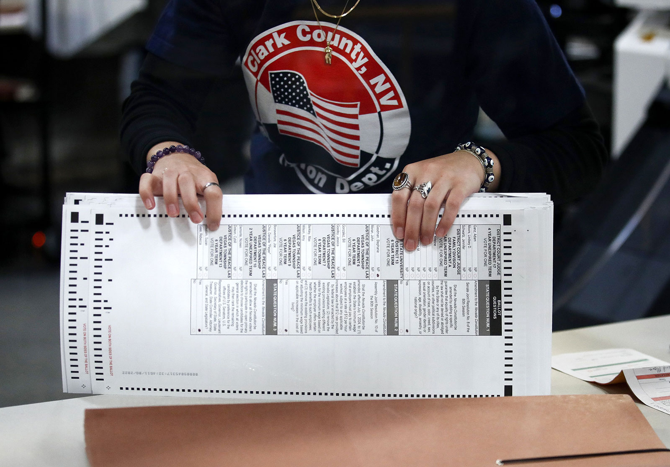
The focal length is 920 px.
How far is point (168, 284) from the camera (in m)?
0.99
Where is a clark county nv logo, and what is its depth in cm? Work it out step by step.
Position in the image: (327, 106)
Opposite edges: (265, 32), (387, 177)
Apparent span = sqrt((387 - 265)^2 + (177 - 32)^2) = 189 px
True span ≈ 22.8 cm
Depth = focal length * true span / apparent span = 920 * 22.8 / 189 = 111.0 cm
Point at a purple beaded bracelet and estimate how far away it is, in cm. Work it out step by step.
Position in the image: (170, 151)
Opposite edges: (147, 161), (199, 150)
Apparent span = sqrt((199 - 147)^2 + (161 - 150)^2) = 53 px
True span ≈ 6.1 cm
Depth = focal length * true span / apparent span = 920 * 6.1 / 53 = 105.9 cm
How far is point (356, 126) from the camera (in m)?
1.10
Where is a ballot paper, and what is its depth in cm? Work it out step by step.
Position in the image: (305, 300)
Opposite edges: (63, 297), (549, 303)
Apparent span = sqrt((549 - 63)^2 + (303 - 297)^2) = 486 px
True span ≈ 52.1 cm
Depth = focal length * true span / apparent span = 920 * 52.1 / 486 = 98.6 cm
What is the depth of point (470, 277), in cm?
98.6
